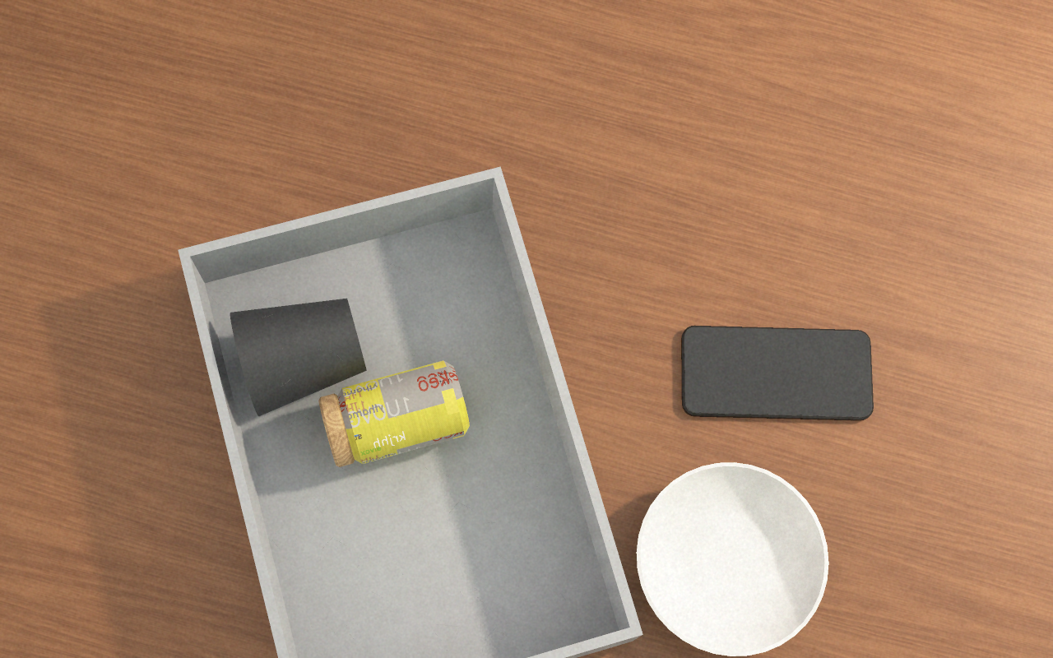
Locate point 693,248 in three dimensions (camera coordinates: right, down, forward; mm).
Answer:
(139, -67, 1298)

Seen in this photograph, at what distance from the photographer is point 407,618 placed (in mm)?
1207

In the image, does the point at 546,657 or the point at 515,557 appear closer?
the point at 546,657

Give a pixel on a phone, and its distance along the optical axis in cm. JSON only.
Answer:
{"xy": [776, 373], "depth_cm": 126.5}

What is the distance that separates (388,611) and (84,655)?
0.771ft

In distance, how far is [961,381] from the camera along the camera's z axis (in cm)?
127.8

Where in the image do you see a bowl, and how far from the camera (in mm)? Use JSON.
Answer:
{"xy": [732, 559], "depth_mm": 1228}

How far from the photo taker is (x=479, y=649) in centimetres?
120.3

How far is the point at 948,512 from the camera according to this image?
124.9cm

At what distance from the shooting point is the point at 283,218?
1.291m

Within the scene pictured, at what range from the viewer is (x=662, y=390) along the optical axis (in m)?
1.265

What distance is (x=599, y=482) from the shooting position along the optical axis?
124.4 centimetres

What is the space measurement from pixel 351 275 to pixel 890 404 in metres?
0.454

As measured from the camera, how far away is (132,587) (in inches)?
47.52

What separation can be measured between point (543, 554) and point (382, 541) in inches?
4.99

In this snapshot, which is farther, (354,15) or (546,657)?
(354,15)

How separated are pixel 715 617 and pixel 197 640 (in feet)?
1.319

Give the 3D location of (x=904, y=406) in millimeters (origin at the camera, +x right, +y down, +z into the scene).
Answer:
(309, 64, 1270)
